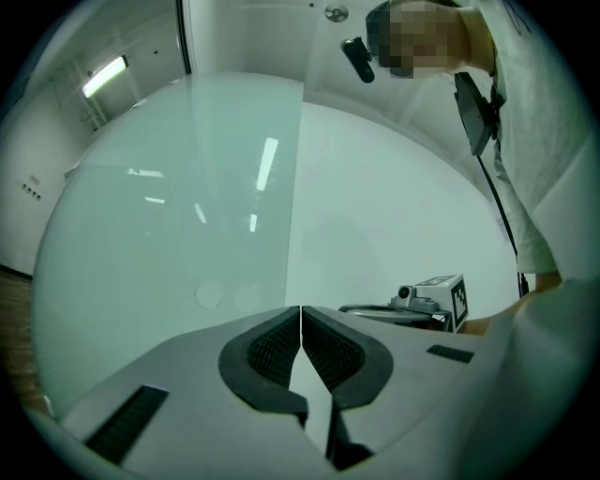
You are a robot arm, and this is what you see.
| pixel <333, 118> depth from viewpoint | 829 mm |
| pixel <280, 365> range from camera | 77 mm |
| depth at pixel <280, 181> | 565 mm |
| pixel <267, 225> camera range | 495 mm |
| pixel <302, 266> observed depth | 460 mm |
